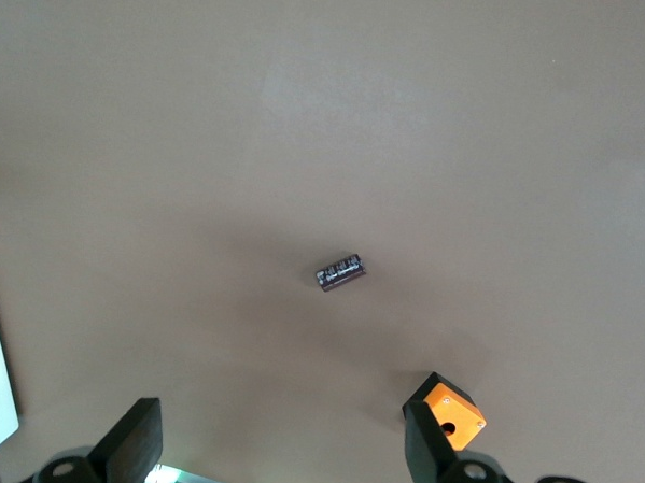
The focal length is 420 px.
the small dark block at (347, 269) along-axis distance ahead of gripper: 38.2 centimetres.
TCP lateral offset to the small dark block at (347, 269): 5.6 centimetres right.
